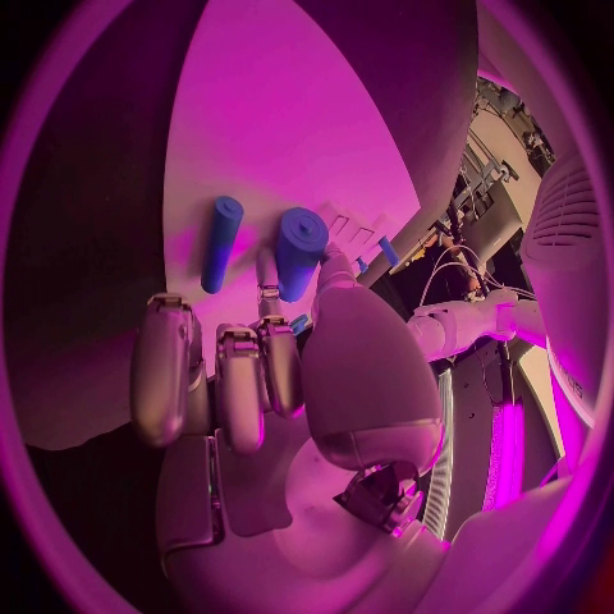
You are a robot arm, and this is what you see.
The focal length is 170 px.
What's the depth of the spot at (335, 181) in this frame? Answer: I'd estimate 110 millimetres.
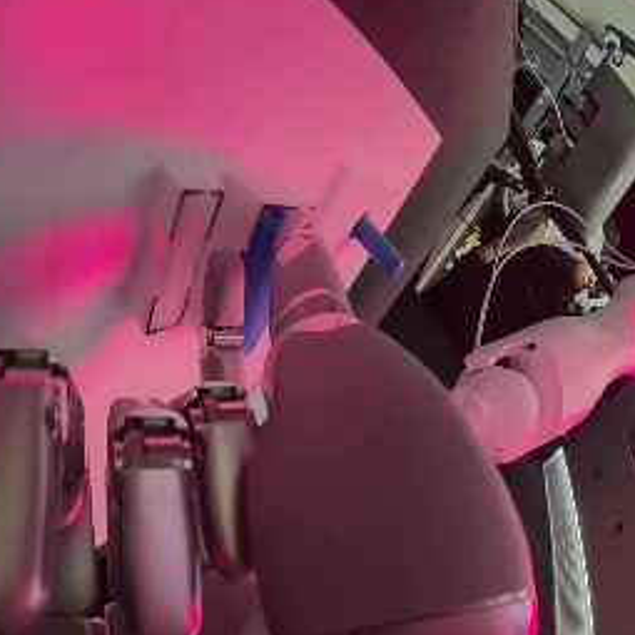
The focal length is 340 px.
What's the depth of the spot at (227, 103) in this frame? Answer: I'd estimate 103 millimetres.
